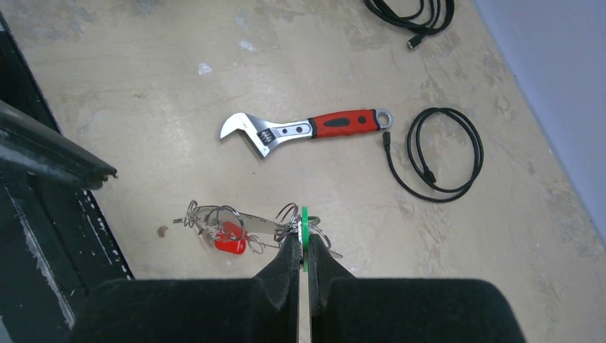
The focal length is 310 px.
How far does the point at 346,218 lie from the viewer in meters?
0.434

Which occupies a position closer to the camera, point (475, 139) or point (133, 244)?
point (133, 244)

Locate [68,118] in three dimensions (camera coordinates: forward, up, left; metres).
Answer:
(0.353, 0.065, 0.276)

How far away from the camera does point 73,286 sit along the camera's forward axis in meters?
0.324

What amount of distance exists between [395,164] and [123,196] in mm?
367

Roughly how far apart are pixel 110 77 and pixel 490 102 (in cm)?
60.1

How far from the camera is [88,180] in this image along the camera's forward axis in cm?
8.5

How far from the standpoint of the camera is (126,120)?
371mm

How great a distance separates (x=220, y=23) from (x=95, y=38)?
0.154m

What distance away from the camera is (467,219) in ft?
1.629

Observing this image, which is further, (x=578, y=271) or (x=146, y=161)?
(x=578, y=271)

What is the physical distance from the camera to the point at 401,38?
522mm

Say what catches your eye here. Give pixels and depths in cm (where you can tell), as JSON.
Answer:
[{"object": "wrench", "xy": [306, 128], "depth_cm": 42.6}, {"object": "green key", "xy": [304, 227]}, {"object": "red key", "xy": [226, 242], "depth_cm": 38.0}]

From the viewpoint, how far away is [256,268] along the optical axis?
386 millimetres

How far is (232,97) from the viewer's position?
0.415 m

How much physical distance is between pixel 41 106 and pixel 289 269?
403 millimetres

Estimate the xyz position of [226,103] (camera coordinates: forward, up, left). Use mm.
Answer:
(411, 95, 110)

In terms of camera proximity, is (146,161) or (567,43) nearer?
(146,161)
